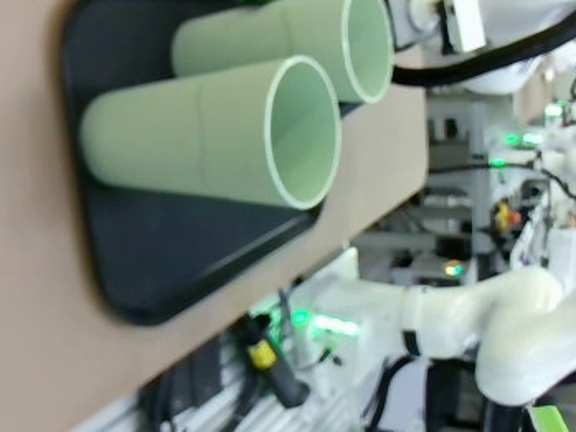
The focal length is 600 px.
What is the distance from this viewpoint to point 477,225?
7.368 ft

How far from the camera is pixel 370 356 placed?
0.952 meters

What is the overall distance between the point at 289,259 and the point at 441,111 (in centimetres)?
179.5

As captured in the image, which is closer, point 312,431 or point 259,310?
point 259,310

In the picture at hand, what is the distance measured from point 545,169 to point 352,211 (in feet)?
5.208

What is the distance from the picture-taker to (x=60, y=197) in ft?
1.261

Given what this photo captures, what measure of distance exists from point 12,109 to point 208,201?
20.9 centimetres

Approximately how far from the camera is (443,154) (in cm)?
233.2

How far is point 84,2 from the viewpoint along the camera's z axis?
379 millimetres

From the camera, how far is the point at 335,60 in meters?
0.394

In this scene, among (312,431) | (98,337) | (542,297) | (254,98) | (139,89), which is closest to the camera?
(254,98)

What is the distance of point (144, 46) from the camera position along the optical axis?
0.440 metres

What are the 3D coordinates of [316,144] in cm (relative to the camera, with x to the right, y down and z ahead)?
(1.7, -4.5, 37.6)

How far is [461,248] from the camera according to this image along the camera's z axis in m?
2.685

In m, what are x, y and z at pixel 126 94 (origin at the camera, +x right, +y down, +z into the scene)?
(-0.106, -0.079, 0.378)

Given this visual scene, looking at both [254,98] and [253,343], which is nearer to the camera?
[254,98]

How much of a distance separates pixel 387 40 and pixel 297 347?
602 millimetres

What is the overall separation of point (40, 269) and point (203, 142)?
0.477 ft

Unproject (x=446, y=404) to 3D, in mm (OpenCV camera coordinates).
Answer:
(768, 928, 2777)

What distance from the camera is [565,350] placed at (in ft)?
2.359

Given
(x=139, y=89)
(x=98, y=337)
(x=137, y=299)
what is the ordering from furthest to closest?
1. (x=137, y=299)
2. (x=98, y=337)
3. (x=139, y=89)

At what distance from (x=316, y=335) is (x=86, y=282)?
23.17 inches
